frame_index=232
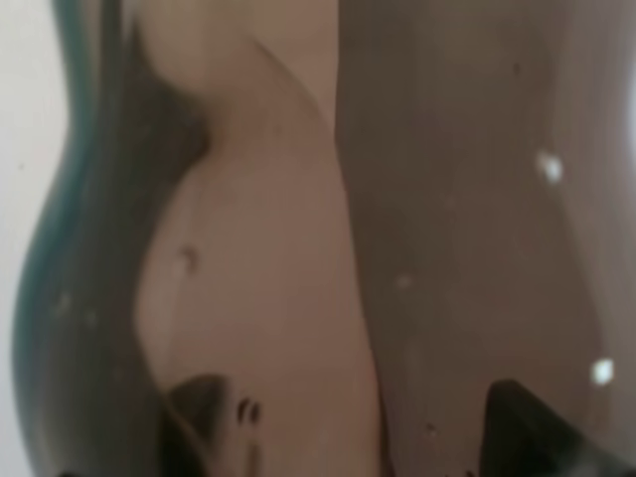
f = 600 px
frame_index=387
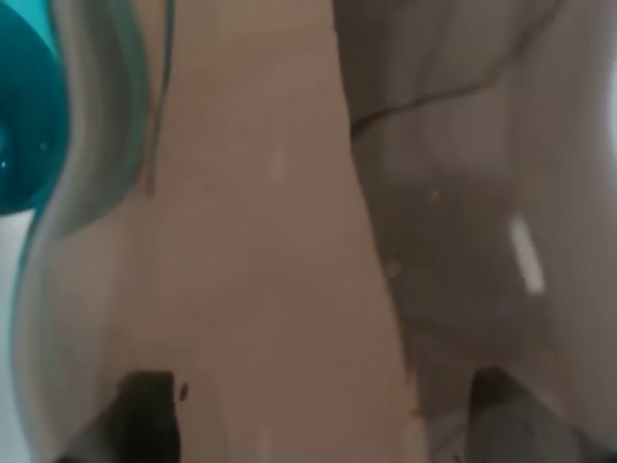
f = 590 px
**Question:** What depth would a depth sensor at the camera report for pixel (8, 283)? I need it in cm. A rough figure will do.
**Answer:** About 22 centimeters.

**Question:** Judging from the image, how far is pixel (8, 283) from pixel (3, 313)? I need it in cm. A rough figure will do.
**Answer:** About 1 centimeter.

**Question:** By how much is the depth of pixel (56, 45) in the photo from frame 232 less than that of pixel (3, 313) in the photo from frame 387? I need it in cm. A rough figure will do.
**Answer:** 3 centimeters.

